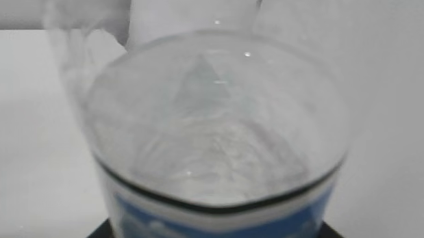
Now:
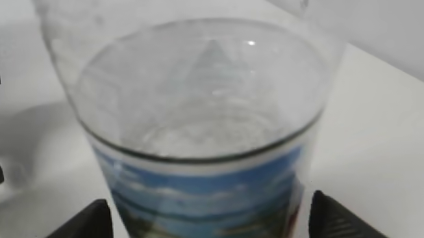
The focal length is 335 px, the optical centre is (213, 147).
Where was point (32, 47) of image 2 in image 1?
out of view
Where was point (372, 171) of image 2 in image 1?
out of view
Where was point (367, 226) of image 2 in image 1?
on the gripper
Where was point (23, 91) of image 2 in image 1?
out of view
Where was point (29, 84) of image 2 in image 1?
out of view
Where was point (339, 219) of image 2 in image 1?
on the gripper
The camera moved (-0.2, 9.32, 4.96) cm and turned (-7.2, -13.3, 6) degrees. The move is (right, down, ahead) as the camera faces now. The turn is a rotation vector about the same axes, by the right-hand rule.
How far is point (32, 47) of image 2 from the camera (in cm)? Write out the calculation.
In image 1: out of view, so can't triangulate
Depth by eye ≈ 37.1 cm
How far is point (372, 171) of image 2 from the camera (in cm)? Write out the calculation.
In image 1: out of view, so can't triangulate
Depth by eye ≈ 22.2 cm
